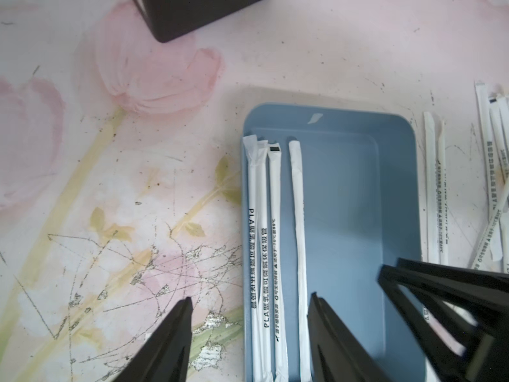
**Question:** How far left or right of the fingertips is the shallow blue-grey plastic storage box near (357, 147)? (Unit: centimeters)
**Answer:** Right by 12.3 cm

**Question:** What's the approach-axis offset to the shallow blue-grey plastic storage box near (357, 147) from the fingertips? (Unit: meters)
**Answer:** 0.183 m

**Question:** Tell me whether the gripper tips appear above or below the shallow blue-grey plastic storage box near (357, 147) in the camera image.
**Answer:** Below

